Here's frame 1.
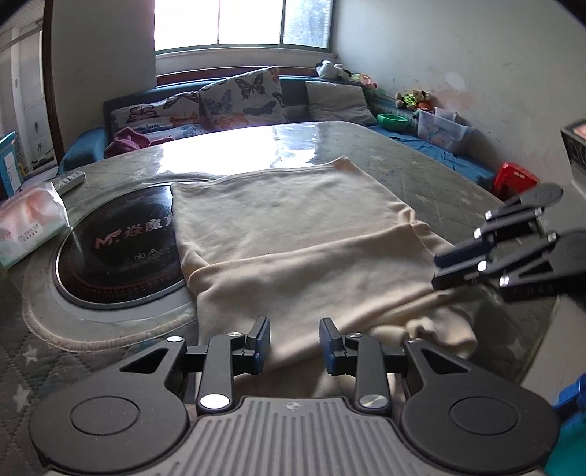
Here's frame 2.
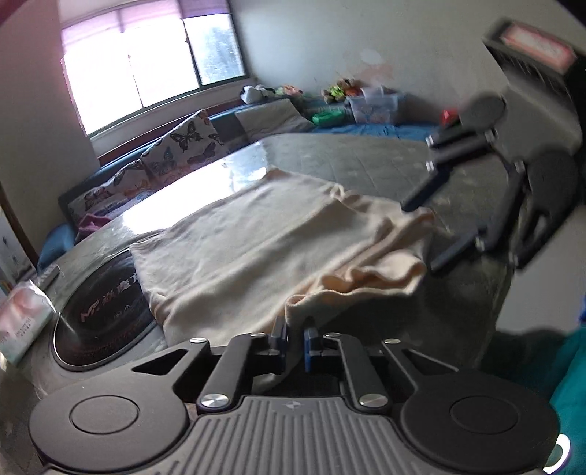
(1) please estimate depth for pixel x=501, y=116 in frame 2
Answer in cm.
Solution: 14.5 centimeters.
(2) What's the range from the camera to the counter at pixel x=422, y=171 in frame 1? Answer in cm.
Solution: 47.1 centimeters.
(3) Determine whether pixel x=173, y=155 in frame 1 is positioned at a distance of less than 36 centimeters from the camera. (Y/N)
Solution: N.
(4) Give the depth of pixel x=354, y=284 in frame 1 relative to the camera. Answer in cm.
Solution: 21.8 centimeters.
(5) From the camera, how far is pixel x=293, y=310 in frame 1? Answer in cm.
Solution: 19.1 centimeters.
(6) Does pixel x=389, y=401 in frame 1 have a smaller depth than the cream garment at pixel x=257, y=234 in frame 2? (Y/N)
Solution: Y.
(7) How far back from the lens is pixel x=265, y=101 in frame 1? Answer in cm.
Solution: 170.9 centimeters.
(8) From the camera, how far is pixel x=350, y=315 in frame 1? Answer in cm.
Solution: 18.9 centimeters.
